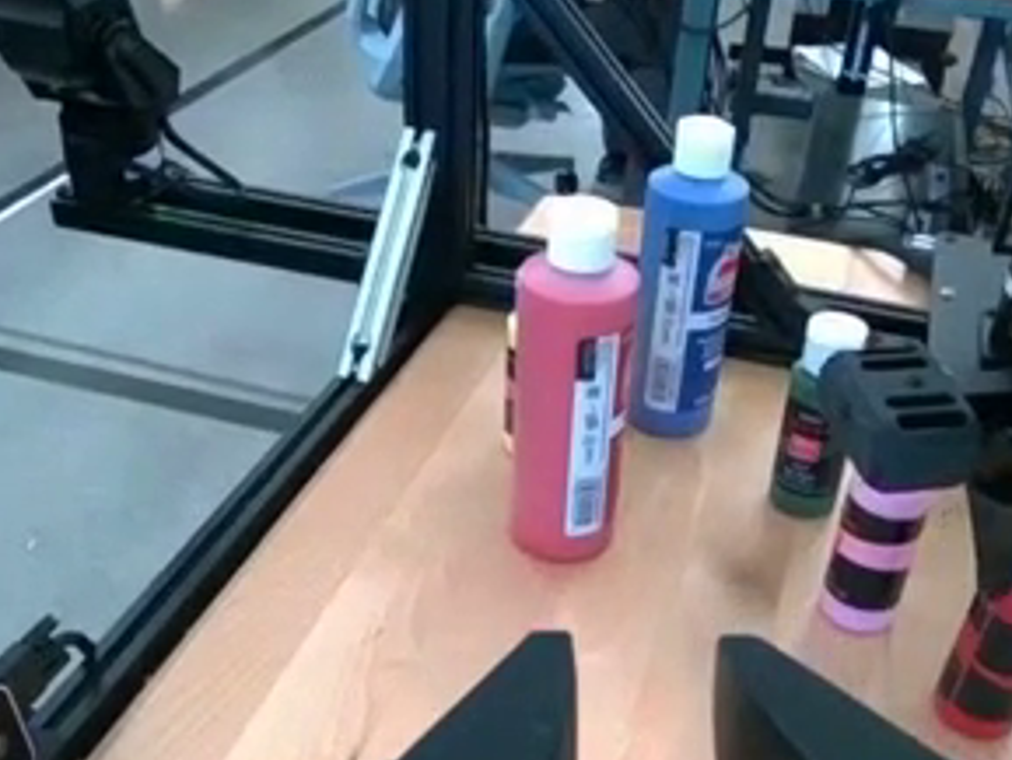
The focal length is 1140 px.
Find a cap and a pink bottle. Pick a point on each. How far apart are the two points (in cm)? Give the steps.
Cap: at (705, 134), depth: about 53.6 cm
Pink bottle: at (579, 281), depth: about 45.3 cm
Gap across the image: about 10.5 cm
Depth gap = 53.6 - 45.3 = 8.3 cm
Distance = sqrt(gap across the image^2 + depth gap^2) = sqrt(10.5^2 + 8.3^2) = 13.4 cm
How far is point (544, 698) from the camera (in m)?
0.088
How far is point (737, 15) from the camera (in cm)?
180.1
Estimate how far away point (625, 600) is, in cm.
51.0
